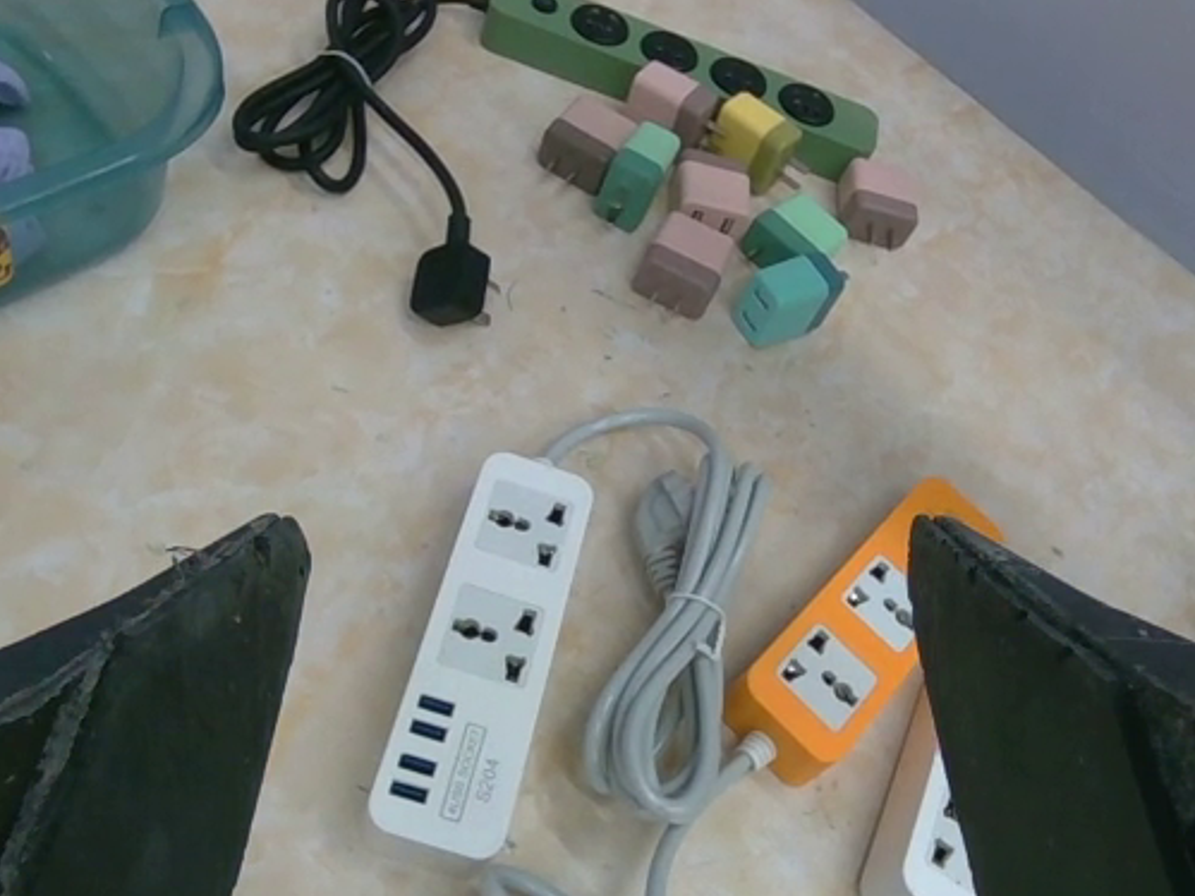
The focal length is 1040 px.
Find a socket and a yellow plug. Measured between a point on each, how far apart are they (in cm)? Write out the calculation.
Socket: pixel (449, 772), depth ~ 35.6 cm
Yellow plug: pixel (753, 132), depth ~ 59.4 cm
Difference across the image ~ 31.6 cm
Depth difference = 59.4 - 35.6 = 23.8 cm
Straight-line distance = sqrt(difference across the image**2 + depth difference**2) = sqrt(31.6**2 + 23.8**2) = 39.6 cm
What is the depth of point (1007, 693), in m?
0.114
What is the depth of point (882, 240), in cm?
62.3
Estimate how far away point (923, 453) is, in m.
0.540
